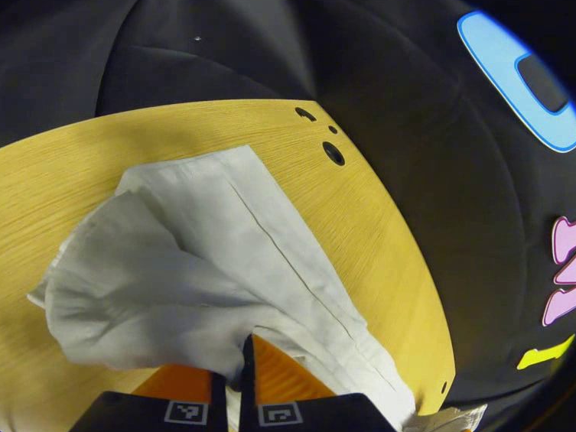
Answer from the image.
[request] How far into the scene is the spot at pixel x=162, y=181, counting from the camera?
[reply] Close to 18.3 centimeters.
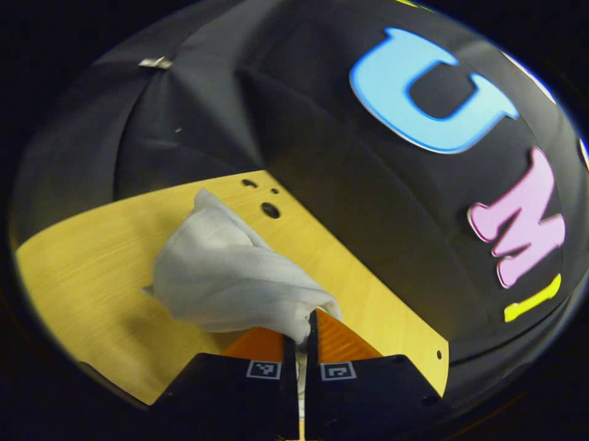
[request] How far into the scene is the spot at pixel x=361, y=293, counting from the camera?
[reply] Close to 44.8 centimeters.
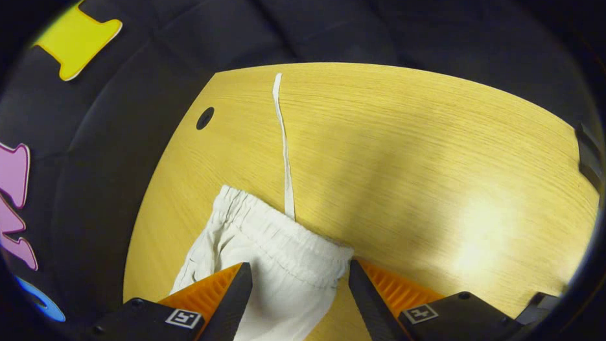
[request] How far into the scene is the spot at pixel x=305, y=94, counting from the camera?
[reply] Close to 22.7 centimeters.
